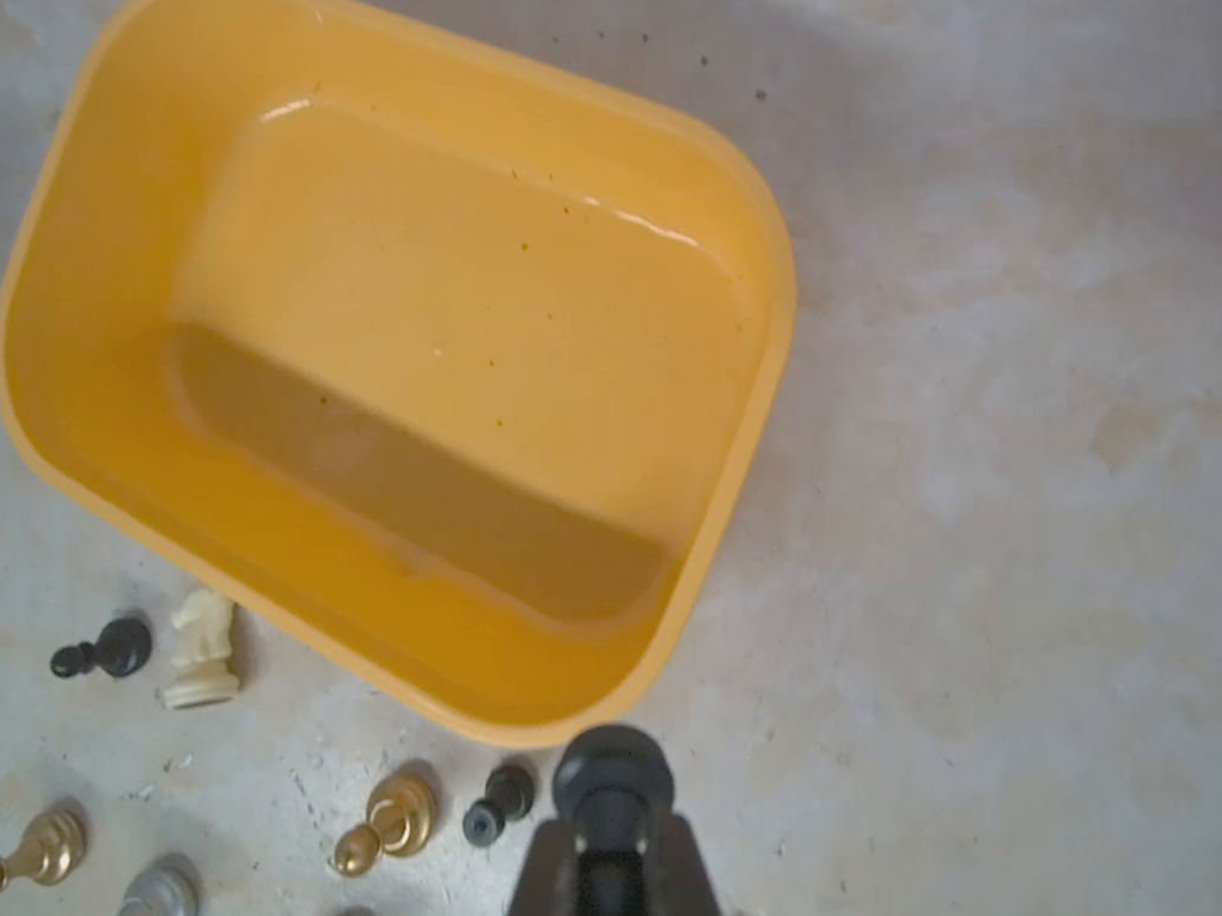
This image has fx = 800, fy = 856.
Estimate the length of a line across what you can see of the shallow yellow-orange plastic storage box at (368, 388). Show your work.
Actual span ~ 16.0 cm
Edge pixels: (280, 624), (495, 51)
Span in the image = sqrt((495 - 280)**2 + (624 - 51)**2) = 612 px
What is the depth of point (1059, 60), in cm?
25.1
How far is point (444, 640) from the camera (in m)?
0.241
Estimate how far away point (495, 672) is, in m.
0.235
